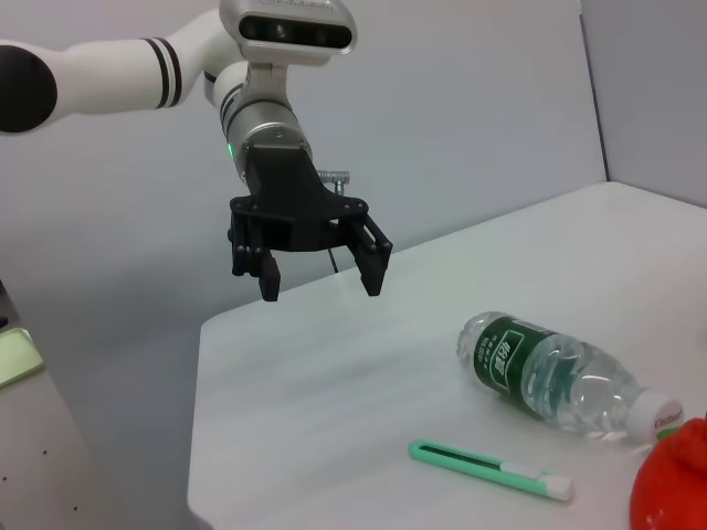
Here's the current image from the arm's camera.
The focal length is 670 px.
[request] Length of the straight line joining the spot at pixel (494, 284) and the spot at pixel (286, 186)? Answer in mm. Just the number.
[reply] 349
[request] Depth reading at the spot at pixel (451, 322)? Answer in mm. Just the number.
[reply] 680
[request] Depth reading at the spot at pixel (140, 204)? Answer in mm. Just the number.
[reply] 849
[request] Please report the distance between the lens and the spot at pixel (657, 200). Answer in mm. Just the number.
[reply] 826
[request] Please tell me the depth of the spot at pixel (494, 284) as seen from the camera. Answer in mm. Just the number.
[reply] 737
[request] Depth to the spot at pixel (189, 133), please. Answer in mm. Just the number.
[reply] 837
